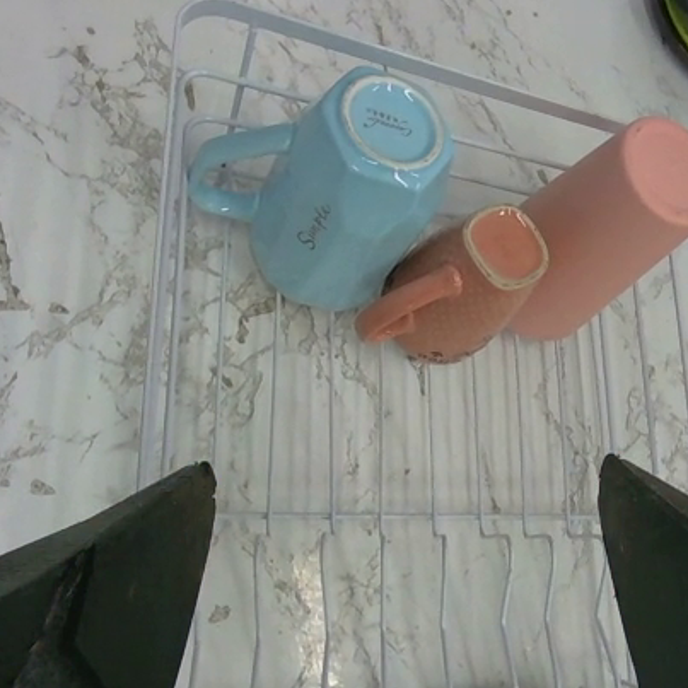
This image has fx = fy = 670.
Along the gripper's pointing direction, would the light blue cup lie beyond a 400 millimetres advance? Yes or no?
no
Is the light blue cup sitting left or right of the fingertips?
left
